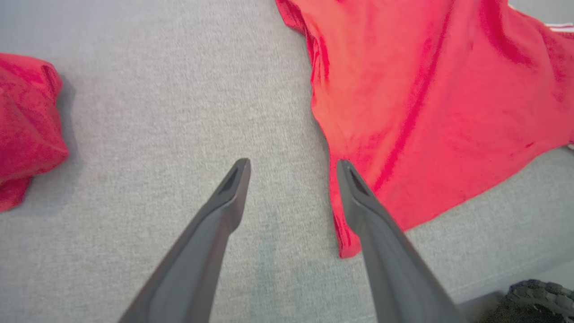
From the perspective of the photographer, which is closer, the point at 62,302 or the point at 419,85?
the point at 62,302

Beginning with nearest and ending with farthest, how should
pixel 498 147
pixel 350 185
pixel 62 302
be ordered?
pixel 350 185 → pixel 62 302 → pixel 498 147

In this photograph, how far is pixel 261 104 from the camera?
0.210 m

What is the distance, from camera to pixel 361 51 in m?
0.237

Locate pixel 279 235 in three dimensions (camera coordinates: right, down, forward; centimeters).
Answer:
(-0.6, 6.6, 17.6)

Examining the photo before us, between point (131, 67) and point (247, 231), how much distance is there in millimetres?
208

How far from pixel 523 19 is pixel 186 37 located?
416 mm

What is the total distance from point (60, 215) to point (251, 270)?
0.531ft

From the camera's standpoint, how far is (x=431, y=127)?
207 mm

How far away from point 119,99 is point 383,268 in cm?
25.4

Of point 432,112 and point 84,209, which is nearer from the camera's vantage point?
point 84,209

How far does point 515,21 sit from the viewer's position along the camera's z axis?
25.6 centimetres

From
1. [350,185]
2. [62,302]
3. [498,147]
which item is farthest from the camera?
[498,147]

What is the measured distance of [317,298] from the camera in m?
0.169

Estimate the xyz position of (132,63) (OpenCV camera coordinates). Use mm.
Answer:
(-162, -95, 225)

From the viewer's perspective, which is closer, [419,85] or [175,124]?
[175,124]

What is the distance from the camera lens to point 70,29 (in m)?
0.250

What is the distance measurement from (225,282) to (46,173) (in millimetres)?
181

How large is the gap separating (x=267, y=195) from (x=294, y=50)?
16.0 centimetres

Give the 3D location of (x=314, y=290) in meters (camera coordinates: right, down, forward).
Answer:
(0.022, 0.107, 0.170)

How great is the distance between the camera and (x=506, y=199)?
7.74 inches

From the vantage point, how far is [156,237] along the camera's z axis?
168 millimetres

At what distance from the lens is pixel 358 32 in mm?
250
